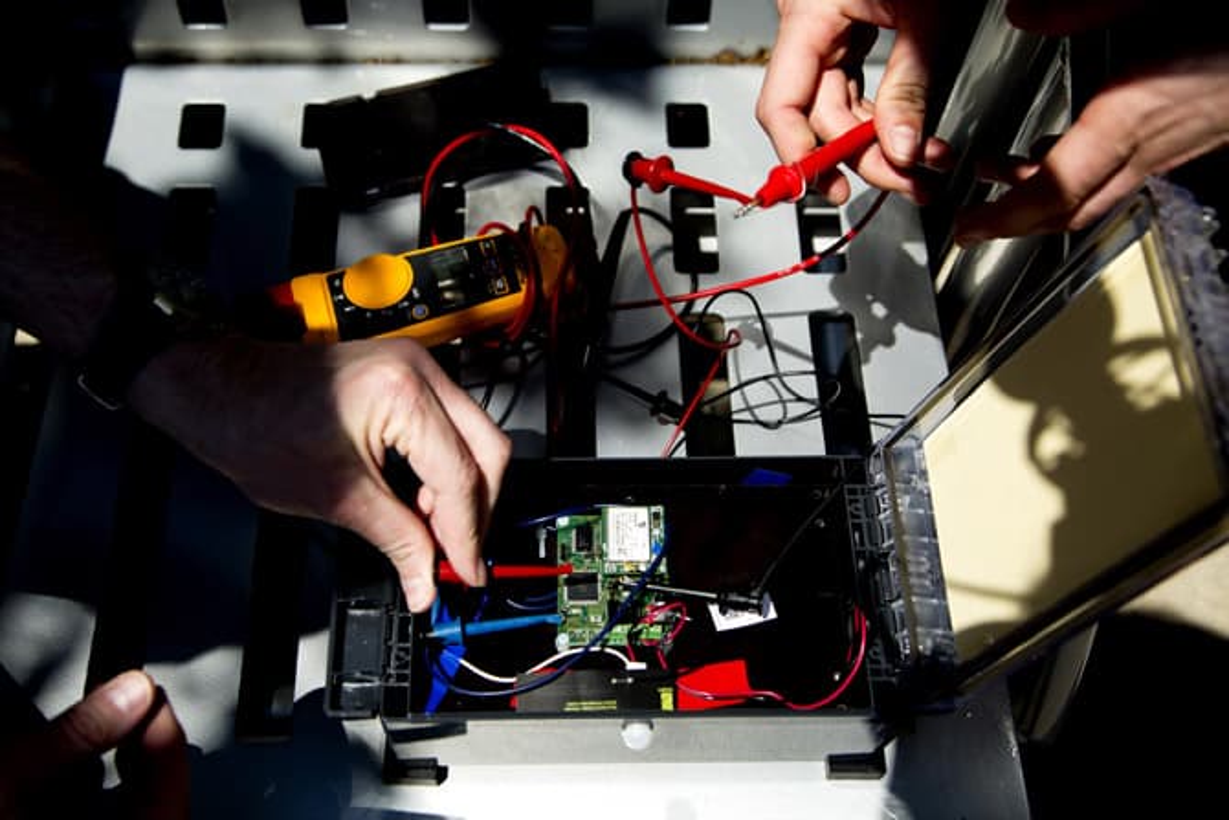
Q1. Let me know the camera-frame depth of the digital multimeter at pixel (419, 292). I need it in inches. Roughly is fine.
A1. It's about 31 inches away.

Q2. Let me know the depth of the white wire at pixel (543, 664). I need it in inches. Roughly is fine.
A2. It's about 30 inches away.

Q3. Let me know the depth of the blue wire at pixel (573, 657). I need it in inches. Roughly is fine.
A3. It's about 30 inches away.

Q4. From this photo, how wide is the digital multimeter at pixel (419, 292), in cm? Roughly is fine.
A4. Around 6 centimetres, I'd say.

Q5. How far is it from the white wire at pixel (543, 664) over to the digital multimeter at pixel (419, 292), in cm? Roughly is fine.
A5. 25 centimetres

